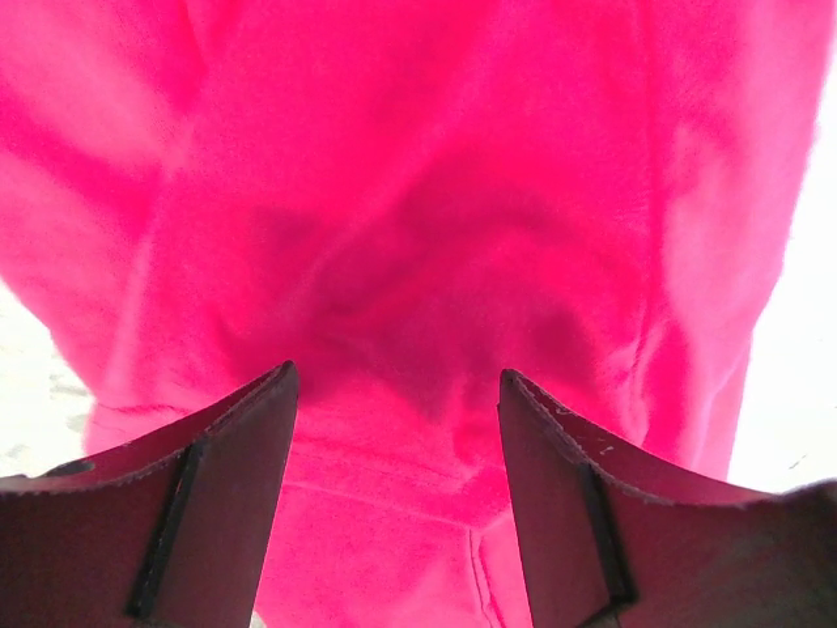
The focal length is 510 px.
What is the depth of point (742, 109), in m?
0.13
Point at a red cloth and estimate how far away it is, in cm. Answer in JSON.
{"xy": [406, 196], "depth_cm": 13.5}
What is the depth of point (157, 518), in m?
0.07
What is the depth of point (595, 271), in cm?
14.7
